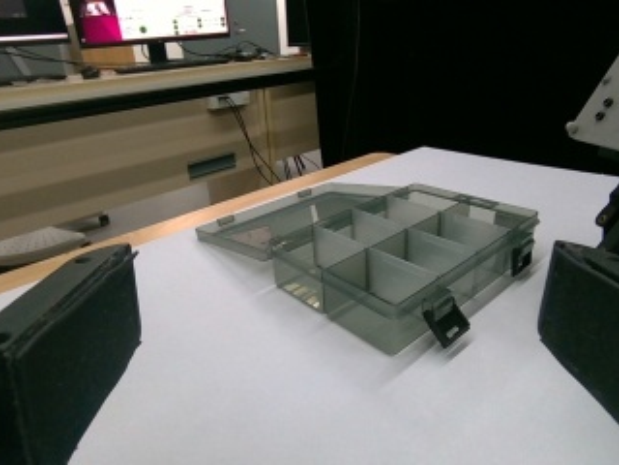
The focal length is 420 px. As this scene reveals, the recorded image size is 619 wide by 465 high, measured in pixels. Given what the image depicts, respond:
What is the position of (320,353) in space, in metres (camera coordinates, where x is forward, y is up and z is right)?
(0.277, -0.080, 0.007)

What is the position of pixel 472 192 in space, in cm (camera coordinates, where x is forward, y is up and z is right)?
(52.8, 4.9, 20.2)

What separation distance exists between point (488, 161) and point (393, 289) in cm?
42.3

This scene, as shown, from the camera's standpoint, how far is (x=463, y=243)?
1.209ft

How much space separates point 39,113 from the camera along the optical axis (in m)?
1.021

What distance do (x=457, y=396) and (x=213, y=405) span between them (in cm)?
13.9

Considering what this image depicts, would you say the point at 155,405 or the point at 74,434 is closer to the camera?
the point at 74,434

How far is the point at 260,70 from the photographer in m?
1.414

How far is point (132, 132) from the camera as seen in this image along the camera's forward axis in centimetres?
134.8

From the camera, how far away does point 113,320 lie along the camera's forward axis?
78 mm

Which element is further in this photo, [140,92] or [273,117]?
[273,117]

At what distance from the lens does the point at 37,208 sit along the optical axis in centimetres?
124.1

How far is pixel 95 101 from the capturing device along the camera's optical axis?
43.26 inches

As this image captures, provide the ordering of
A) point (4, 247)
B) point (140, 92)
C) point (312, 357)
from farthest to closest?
1. point (4, 247)
2. point (140, 92)
3. point (312, 357)

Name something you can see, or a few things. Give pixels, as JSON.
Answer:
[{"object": "monitor screens", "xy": [151, 20]}]

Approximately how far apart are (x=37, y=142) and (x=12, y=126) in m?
0.196

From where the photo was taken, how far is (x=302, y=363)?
0.269m

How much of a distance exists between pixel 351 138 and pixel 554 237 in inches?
45.56
